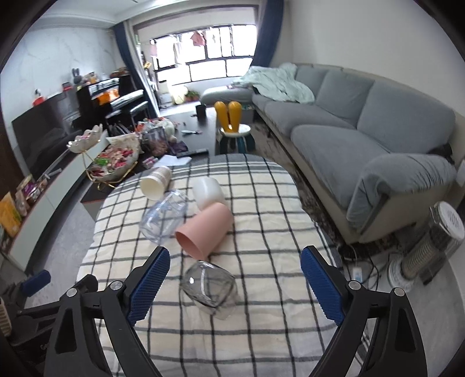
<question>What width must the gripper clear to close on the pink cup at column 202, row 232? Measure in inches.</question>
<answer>Around 2.6 in across.</answer>
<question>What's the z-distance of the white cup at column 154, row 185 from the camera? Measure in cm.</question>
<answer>Around 43.1 cm.</answer>
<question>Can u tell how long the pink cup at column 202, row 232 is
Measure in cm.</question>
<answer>It's about 12.0 cm long.</answer>
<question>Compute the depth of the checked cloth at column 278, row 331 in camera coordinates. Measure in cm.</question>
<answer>That's 21.5 cm.</answer>
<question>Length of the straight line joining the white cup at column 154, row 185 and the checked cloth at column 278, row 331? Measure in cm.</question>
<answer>Looks like 42.7 cm.</answer>
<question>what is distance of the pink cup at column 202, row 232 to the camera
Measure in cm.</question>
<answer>About 29.9 cm from the camera.</answer>
